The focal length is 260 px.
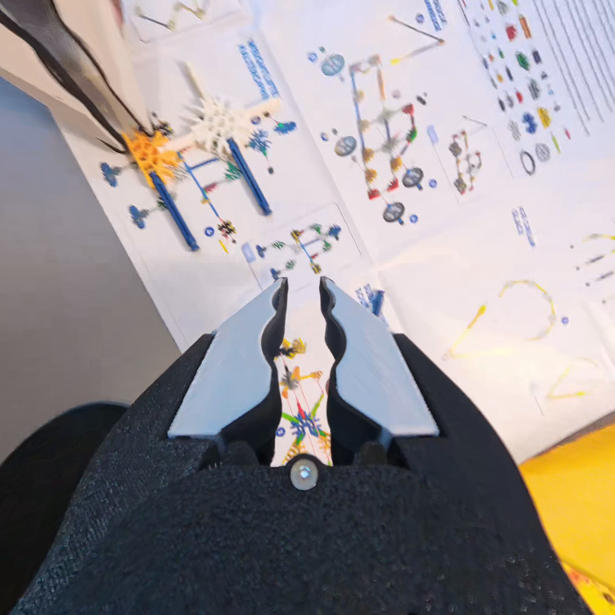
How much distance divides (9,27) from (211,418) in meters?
0.191

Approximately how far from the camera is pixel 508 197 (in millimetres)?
201

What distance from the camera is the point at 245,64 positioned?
17.5 centimetres

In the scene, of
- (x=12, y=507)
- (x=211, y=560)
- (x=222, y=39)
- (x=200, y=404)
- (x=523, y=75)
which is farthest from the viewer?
(x=523, y=75)

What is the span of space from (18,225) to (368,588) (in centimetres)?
23.7

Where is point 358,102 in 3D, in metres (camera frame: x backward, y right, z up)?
(-0.186, 0.037, 0.148)

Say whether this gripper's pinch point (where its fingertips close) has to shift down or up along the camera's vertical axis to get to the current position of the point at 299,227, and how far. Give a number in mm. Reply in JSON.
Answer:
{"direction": "up", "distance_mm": 42}

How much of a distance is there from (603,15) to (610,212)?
160 mm

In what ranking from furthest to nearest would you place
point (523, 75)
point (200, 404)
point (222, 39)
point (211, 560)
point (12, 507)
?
point (523, 75), point (222, 39), point (12, 507), point (200, 404), point (211, 560)

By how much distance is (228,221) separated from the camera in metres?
0.174

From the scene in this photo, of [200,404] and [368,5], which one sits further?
[368,5]

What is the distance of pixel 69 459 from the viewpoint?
14.4 cm

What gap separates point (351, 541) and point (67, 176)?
0.229m

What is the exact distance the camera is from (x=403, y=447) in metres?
0.060

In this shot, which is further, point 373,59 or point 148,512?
point 373,59

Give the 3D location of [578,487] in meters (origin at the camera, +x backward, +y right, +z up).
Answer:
(-0.167, 0.176, -0.117)

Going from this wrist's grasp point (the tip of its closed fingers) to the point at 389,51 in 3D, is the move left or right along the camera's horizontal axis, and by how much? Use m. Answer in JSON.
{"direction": "right", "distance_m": 0.060}

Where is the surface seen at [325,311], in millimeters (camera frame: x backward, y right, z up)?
(-129, 9, -2)

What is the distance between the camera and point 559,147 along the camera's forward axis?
0.677 ft

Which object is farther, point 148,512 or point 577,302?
point 577,302

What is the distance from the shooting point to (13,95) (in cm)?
15.5

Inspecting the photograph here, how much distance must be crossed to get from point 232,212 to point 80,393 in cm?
15.0

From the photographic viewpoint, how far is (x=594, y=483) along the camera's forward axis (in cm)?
16.7

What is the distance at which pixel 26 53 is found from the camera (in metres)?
0.117

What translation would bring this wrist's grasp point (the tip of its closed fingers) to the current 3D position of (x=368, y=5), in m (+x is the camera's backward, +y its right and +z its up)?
(-0.033, 0.044, 0.202)

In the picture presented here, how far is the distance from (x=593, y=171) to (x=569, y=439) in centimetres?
21.6

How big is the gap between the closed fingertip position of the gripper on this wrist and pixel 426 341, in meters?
0.105
